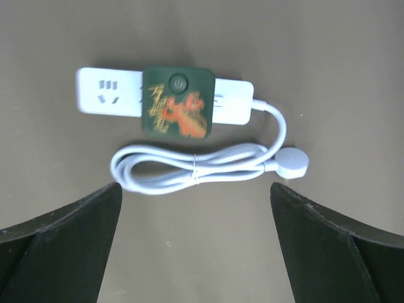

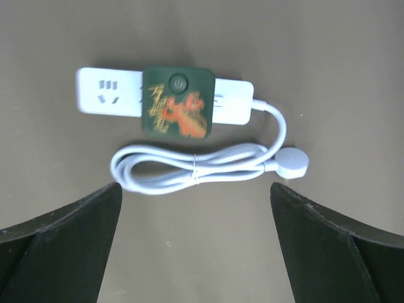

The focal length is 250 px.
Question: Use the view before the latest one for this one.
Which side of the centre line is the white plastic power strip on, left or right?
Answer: left

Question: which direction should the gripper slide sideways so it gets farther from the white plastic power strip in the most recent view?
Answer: right

